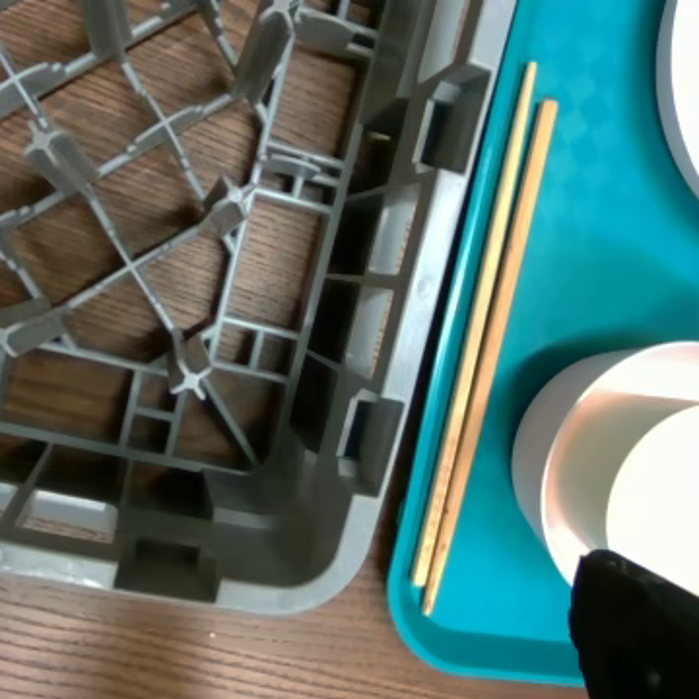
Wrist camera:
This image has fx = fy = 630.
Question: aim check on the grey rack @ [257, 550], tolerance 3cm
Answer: nope

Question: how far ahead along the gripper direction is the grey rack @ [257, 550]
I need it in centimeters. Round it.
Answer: Close to 8cm.

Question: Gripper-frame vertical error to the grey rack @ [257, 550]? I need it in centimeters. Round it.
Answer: The gripper should go 7cm down.

